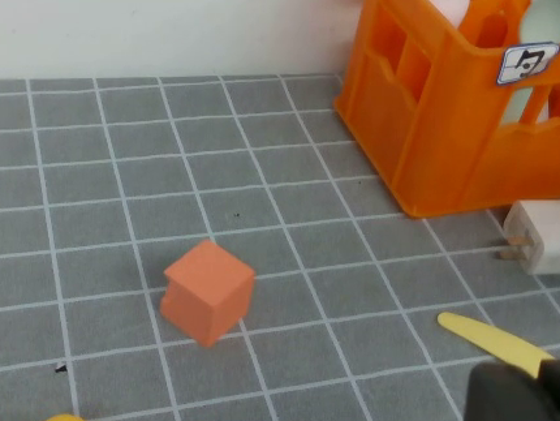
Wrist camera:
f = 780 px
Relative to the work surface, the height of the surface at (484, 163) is 5 centimetres.
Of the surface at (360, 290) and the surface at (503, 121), the surface at (503, 121) is higher.
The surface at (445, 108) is 9 centimetres above the work surface.
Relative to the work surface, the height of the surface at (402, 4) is 12 centimetres.
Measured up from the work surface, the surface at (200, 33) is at 4 centimetres.
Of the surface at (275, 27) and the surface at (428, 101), the surface at (275, 27) is lower.
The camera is 36 centimetres above the work surface.
